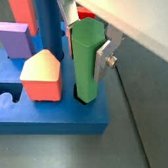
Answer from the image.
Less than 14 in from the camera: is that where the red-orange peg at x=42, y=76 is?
yes
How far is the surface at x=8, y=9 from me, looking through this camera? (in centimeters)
31.0 cm from the camera.
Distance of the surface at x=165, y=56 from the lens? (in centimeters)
Roughly 6.1 cm.
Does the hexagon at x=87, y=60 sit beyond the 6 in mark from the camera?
no
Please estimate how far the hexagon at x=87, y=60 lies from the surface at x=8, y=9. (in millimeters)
Roughly 335 mm.
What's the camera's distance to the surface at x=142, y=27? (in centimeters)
The depth is 6.2 cm.
